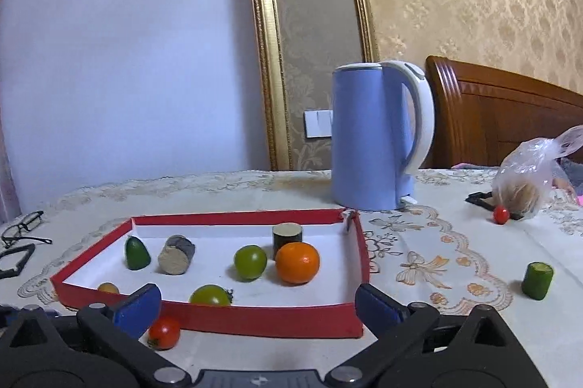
<question>Moving straight at a fixed speed, which of the glossy red tomato near column 164, row 330 or the blue kettle would take the camera more seconds to touch?</question>
<answer>the blue kettle</answer>
<question>For the longest reach from an image edge to the glossy red tomato near column 164, row 330, should the arm enter from the right or left edge?</question>
<answer>right</answer>
<question>Would a stick that only spans the distance from the camera to the glossy red tomato near column 164, row 330 be long enough to touch the blue kettle from the camera?</question>
<answer>no</answer>
<question>If I add a logo on one half, which half makes it overlap the part of the plastic bag near column 515, row 194, left or right?</question>
<answer>right</answer>
<question>If a robot told to pick up whichever of the green tomato near column 249, row 259 or the blue kettle is on the left grabbed the wrong one, which did it grab?</question>
<answer>the blue kettle</answer>
<question>Rotating the picture 90 degrees counterclockwise, which would sit farther left, the glossy red tomato near column 164, row 330 or the green tomato near column 249, row 259?</question>
<answer>the green tomato</answer>
